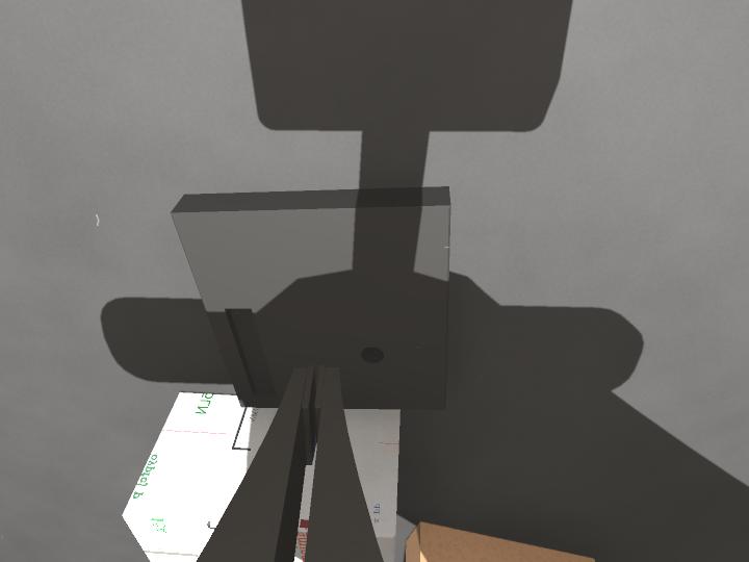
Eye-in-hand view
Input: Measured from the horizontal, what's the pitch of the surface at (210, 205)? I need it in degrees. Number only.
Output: 90
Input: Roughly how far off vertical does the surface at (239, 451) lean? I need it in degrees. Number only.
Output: 0
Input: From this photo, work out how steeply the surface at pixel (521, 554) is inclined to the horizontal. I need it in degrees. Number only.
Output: 90
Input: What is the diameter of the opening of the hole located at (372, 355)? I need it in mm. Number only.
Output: 7
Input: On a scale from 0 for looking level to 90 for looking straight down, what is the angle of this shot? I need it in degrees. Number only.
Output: 52
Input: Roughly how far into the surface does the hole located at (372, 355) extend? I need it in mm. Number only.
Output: 5
